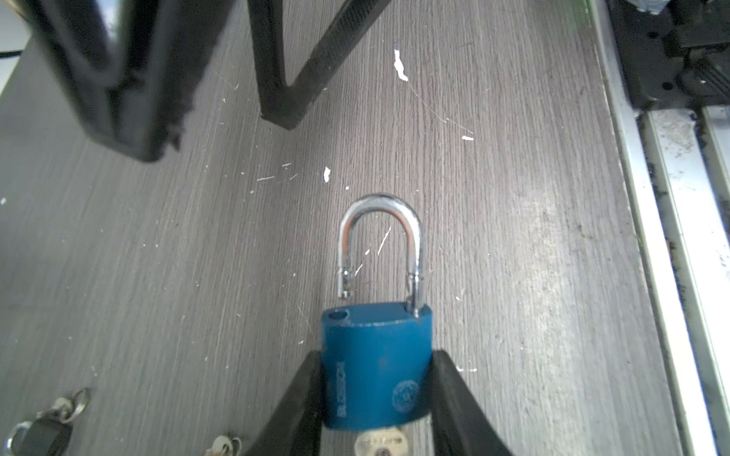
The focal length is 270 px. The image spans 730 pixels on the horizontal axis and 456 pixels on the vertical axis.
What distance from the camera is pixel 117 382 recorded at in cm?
22.4

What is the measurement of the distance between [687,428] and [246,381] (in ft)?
0.845

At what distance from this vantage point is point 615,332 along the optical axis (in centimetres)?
15.1

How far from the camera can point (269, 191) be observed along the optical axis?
0.233 meters

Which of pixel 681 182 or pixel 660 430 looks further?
pixel 681 182

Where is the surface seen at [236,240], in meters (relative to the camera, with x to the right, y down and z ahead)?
(-0.107, 0.009, 0.229)

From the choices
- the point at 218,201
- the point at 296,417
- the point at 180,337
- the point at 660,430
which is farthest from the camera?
the point at 218,201

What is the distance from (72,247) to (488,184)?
1.266 feet

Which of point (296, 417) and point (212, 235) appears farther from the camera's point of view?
point (212, 235)

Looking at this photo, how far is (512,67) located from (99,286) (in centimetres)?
39.8

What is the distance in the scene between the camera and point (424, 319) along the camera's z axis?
8.8 cm

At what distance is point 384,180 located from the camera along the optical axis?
0.686 ft

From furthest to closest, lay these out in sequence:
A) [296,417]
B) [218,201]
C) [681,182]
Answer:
[218,201] > [681,182] > [296,417]

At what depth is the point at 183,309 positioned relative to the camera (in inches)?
8.87

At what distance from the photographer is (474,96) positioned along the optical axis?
0.682ft

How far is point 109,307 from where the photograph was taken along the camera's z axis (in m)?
0.244

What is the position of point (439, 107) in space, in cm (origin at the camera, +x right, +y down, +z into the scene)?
(6.1, -9.2, 21.3)

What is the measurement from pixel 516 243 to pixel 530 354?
0.063 meters

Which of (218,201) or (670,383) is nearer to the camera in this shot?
(670,383)

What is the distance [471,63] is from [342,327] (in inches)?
8.93

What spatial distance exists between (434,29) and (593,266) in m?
0.219

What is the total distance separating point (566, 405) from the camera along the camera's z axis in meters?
0.150

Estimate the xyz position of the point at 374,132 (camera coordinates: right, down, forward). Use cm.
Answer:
(0.9, -7.6, 22.2)
